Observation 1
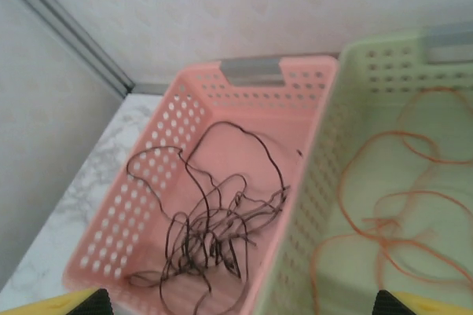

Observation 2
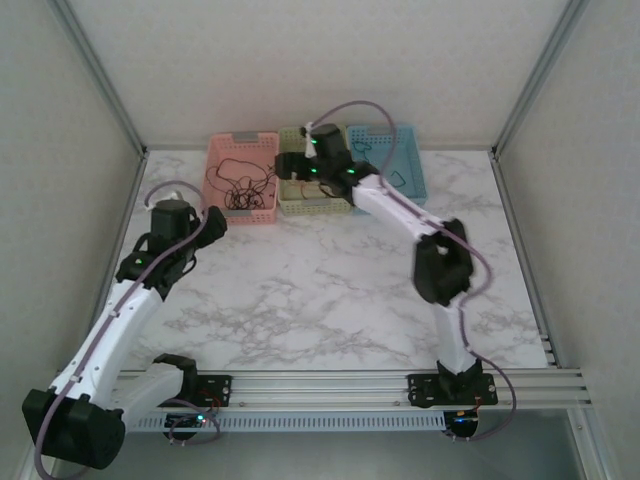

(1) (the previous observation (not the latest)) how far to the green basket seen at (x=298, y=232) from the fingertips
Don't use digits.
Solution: Seventeen centimetres.
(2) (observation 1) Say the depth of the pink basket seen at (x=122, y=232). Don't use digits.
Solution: Thirty-six centimetres.
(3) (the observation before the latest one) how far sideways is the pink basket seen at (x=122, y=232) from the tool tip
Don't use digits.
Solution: Fourteen centimetres left.
